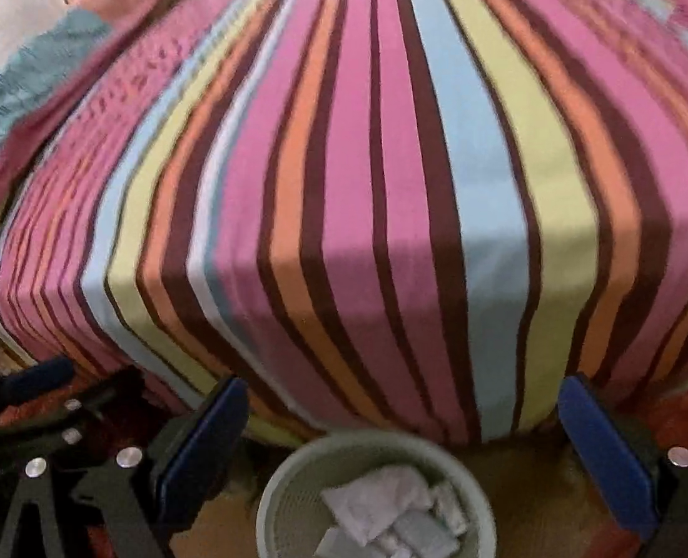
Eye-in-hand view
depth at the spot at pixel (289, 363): 253mm
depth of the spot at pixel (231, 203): 219mm
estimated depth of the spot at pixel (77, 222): 278mm
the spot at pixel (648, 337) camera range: 194mm
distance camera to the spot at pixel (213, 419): 93mm
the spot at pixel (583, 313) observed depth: 182mm
